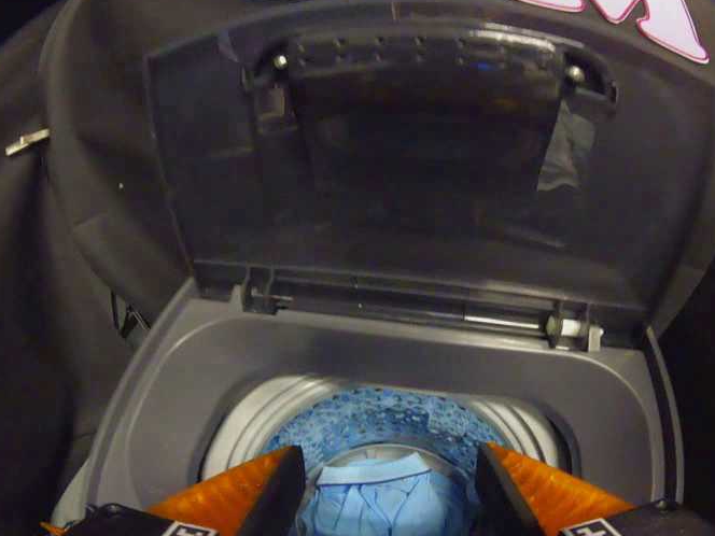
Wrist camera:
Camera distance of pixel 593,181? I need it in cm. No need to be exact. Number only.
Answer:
16
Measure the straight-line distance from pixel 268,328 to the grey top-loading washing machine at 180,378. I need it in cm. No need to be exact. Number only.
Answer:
8
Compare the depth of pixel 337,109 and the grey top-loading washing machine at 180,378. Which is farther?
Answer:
grey top-loading washing machine at 180,378
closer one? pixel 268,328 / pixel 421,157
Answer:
pixel 421,157
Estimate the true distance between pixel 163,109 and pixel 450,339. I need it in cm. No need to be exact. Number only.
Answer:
27
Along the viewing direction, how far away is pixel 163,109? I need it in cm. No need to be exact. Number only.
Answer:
18
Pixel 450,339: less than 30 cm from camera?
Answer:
yes
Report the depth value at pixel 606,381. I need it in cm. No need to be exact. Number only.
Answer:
19
